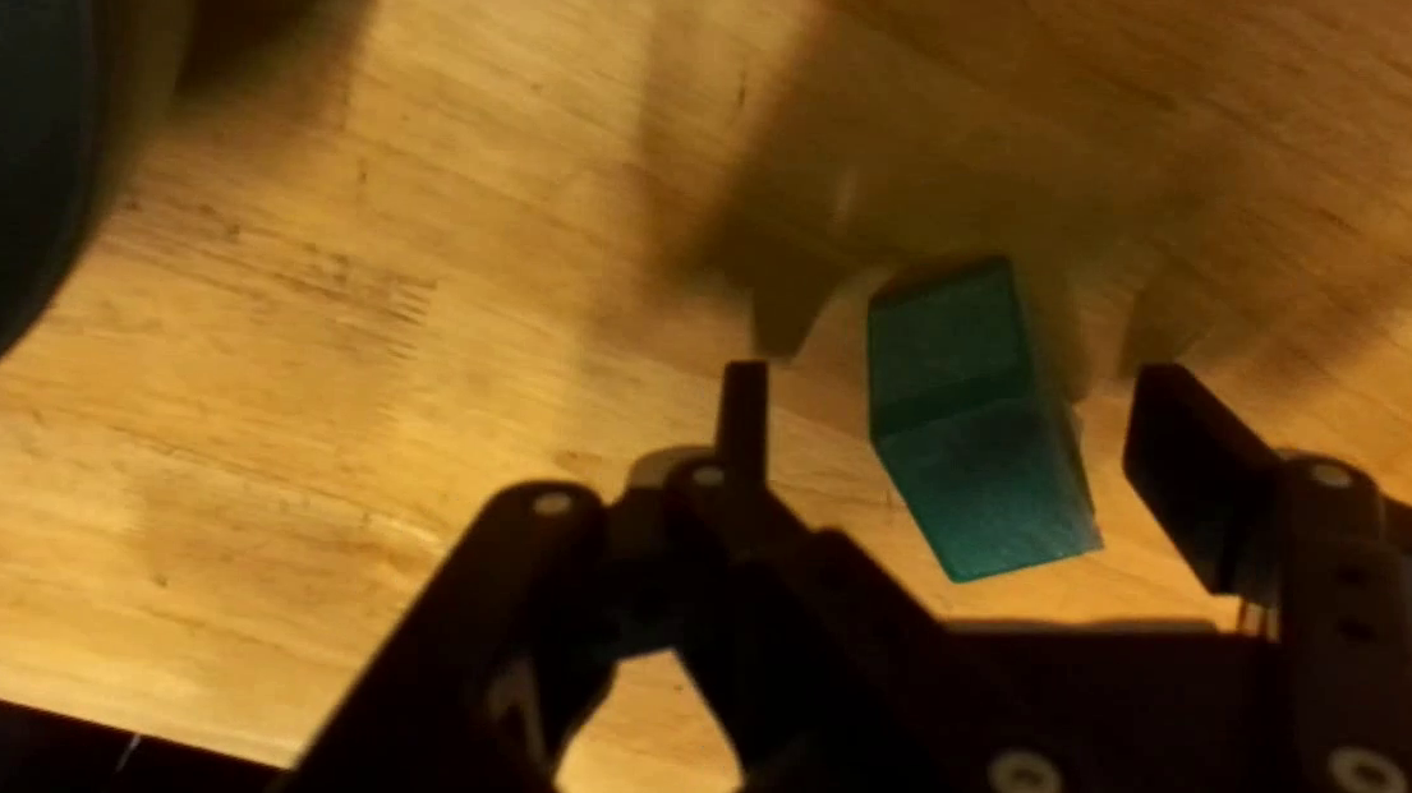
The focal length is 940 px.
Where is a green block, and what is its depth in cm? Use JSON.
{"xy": [970, 436], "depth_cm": 14.1}
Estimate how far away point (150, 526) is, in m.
0.215
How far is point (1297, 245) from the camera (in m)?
0.154
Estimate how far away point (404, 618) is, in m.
0.094
